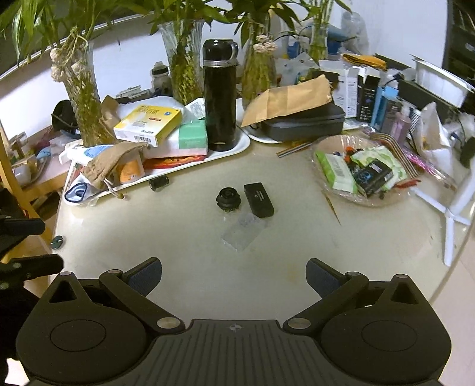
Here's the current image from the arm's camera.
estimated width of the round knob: 0.039 meters
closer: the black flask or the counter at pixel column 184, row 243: the counter
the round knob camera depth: 0.355 meters
